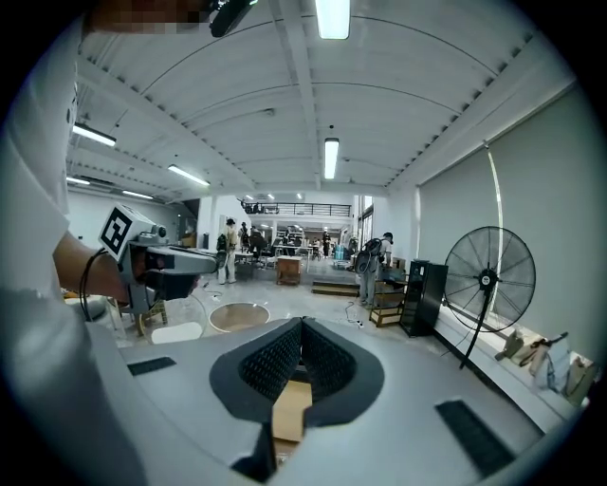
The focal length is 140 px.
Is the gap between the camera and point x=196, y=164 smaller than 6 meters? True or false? True.
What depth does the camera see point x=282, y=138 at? It's roughly 2.02 meters from the lens.
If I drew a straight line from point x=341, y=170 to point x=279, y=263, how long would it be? Roughly 2.84 meters in a straight line.
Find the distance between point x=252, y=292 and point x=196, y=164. Approximately 3.29 meters.
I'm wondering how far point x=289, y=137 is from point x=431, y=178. That's roughly 2.69 meters.
